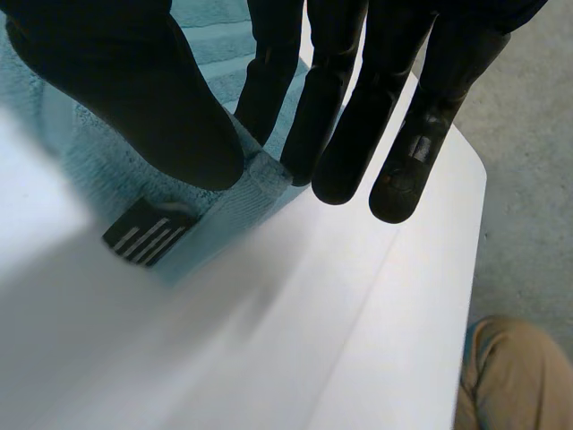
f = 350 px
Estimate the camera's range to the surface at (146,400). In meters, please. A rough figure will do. 0.16
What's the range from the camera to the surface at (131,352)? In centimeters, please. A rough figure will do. 17
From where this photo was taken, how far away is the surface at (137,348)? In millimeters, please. 169
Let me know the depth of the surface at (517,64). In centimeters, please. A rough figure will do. 60
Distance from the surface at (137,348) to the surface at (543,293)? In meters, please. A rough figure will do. 0.89
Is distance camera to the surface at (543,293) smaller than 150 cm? Yes.
